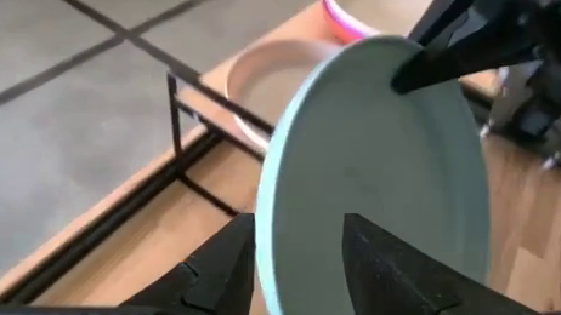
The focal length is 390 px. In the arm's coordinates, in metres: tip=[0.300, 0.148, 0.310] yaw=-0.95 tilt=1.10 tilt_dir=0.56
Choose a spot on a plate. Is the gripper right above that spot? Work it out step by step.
Plate: pixel (387, 184)
Going straight down, the gripper lands at: (280, 301)
Error right in the image ≈ 0.067 m
Error up in the image ≈ 0.083 m
Image right, in the arm's axes = (cos(yaw), sin(yaw)) = (cos(-0.95), sin(-0.95)) = (0.582, -0.813)
Image up, in the arm's axes = (-sin(yaw), cos(yaw)) = (0.813, 0.582)
Move = error right · image right + error up · image up = 0.067 · (0.582, -0.813) + 0.083 · (0.813, 0.582) = (0.106, -0.006) m
Goal = tip + move = (0.300, 0.148) + (0.106, -0.006) = (0.406, 0.142) m
Length of the move = √(0.106² + (-0.006)²) = 0.106 m
Lined up (within 0.02 m)? 0.106 ≥ 0.02, so no
